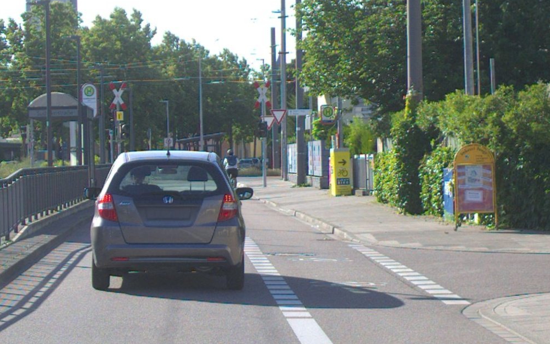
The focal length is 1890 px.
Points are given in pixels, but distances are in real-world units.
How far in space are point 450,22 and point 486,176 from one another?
595 inches

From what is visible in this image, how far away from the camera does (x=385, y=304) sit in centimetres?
1899

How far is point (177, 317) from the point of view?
17281 mm

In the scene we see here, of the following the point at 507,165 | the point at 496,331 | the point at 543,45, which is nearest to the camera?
the point at 496,331

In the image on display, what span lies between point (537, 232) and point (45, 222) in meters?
8.39

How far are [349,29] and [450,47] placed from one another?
9.91 ft

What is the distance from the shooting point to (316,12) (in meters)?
49.7

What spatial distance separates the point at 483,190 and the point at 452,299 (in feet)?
43.0

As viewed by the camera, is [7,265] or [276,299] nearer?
[276,299]

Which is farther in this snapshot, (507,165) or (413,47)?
(413,47)

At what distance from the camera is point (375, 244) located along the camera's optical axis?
30411 millimetres

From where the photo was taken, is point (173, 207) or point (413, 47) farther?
point (413, 47)

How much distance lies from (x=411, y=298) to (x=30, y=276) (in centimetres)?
511

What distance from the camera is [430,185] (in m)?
39.9

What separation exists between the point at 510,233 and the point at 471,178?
1514mm

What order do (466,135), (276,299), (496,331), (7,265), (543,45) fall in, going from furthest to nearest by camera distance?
(543,45), (466,135), (7,265), (276,299), (496,331)

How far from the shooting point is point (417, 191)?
132ft

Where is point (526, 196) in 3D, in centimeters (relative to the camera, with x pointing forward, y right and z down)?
(3260, 432, 41)

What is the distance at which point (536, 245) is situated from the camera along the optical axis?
2941 centimetres

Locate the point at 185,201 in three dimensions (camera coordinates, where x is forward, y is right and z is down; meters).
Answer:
(19.53, -0.92, 0.30)

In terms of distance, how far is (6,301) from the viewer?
18974mm

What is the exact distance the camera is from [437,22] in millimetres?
48078

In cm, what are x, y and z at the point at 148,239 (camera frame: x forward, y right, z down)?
(1952, -131, 69)
